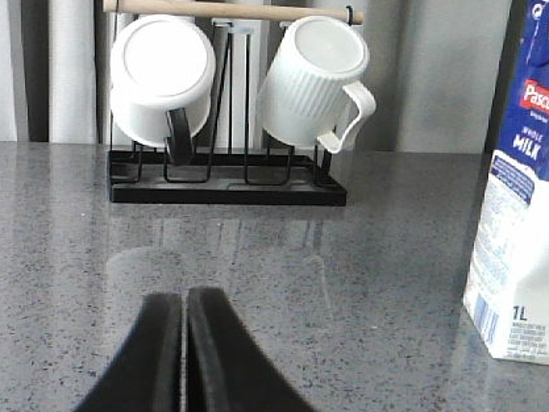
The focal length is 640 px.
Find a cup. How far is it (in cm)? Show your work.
Pixel: (311, 87)
Endpoints: (296, 146), (349, 27)
Size in pixels = sqrt((349 - 296)^2 + (146 - 27)^2) = 130 px
Physical size: about 11.7 cm
Depth = focal length * physical size / size in pixels = 640 * 11.7 / 130 = 57.6 cm
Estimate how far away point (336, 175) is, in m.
0.706
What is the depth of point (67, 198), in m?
0.585
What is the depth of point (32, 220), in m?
0.529
